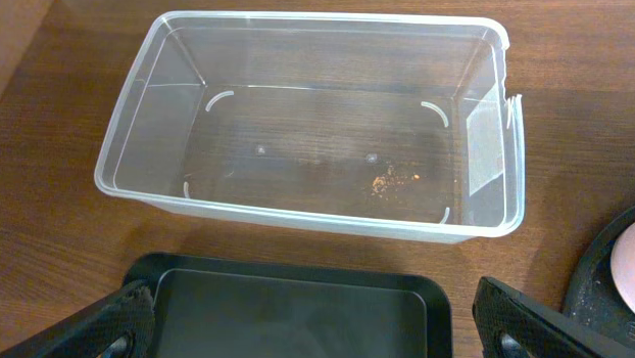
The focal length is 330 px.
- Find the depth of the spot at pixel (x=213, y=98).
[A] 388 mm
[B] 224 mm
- [A] 388 mm
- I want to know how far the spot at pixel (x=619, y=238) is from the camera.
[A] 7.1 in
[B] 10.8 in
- [B] 10.8 in
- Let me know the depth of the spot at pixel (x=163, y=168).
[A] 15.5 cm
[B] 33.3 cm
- [B] 33.3 cm
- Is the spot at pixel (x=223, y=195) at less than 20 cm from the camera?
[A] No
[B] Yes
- [A] No
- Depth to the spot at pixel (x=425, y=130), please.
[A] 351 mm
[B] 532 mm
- [A] 351 mm
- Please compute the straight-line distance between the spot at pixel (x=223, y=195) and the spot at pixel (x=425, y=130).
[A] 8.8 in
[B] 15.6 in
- [A] 8.8 in
